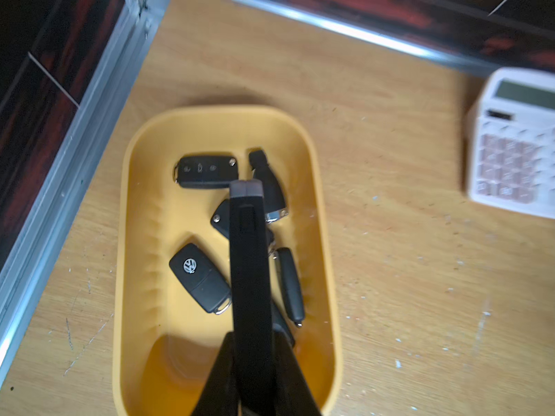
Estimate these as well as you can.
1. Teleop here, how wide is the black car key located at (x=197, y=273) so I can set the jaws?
33 millimeters
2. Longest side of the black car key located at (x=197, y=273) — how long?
70 millimeters
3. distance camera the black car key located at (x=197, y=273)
223 millimeters
